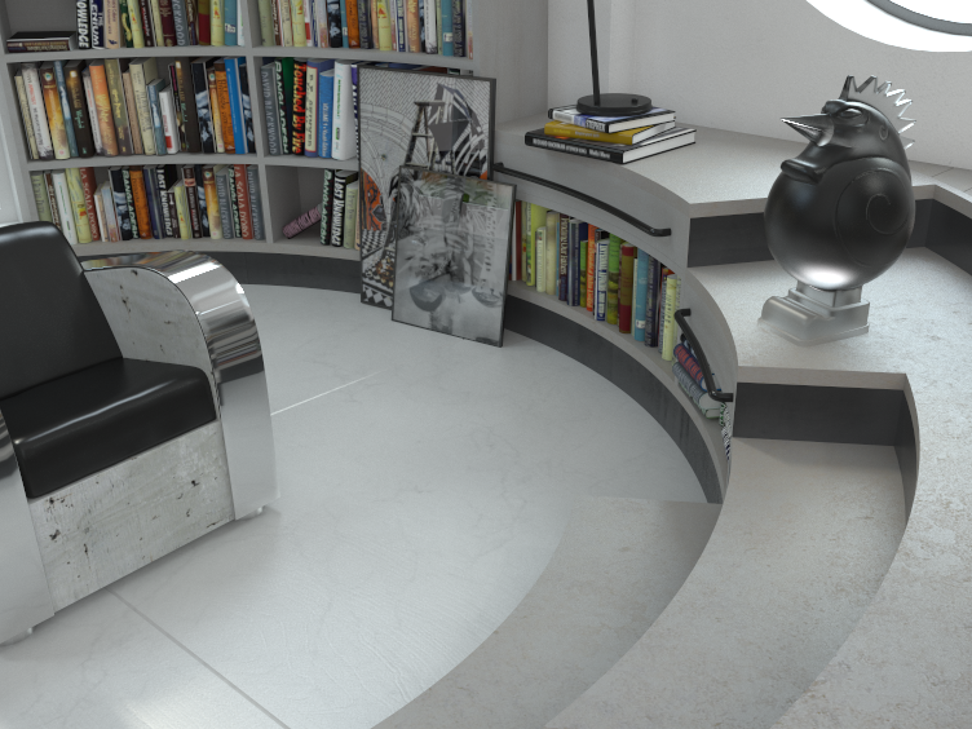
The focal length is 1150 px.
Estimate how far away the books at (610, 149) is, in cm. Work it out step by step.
Endpoints: (524, 142), (695, 142)
True size ≈ 53.2 cm
Apparent size = 695 − 524 = 171 px
Depth = focal length × true size ÷ apparent size = 1150 × 53.2 ÷ 171 = 357.8 cm
